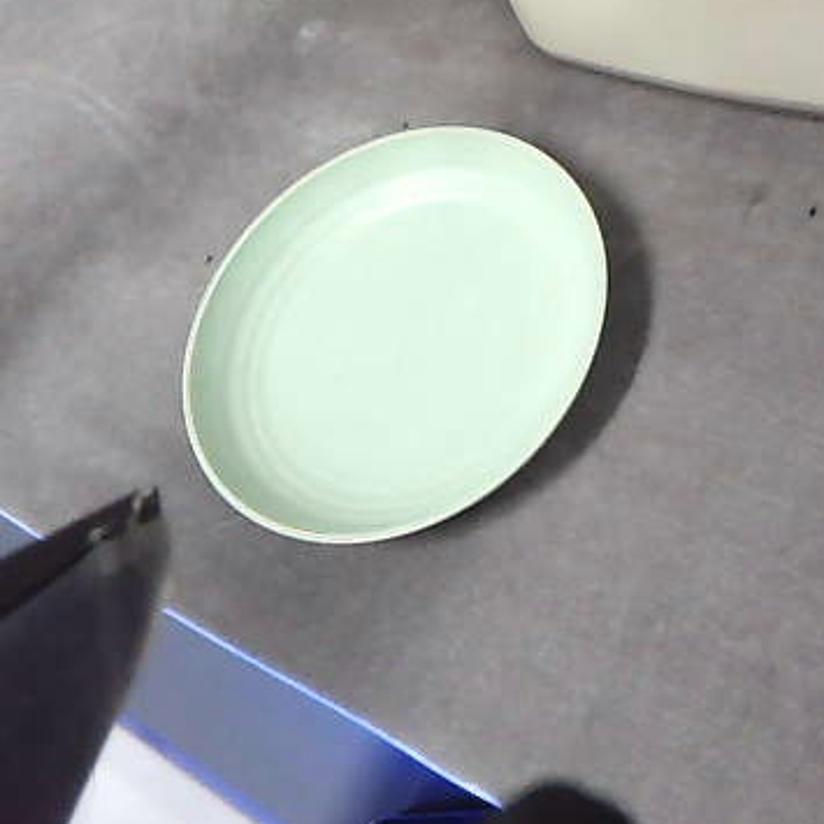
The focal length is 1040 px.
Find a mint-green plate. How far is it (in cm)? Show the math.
Position in the image: (393, 335)
Edges: (229, 501), (561, 169)
Size in pixels = sqrt((561 - 229)^2 + (501 - 169)^2) = 470 px
Real size ≈ 19.6 cm
Depth = focal length * real size / size in pixels = 1040 * 19.6 / 470 = 43.4 cm
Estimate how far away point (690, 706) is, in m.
0.355
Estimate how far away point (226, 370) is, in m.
0.474
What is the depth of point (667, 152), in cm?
46.5
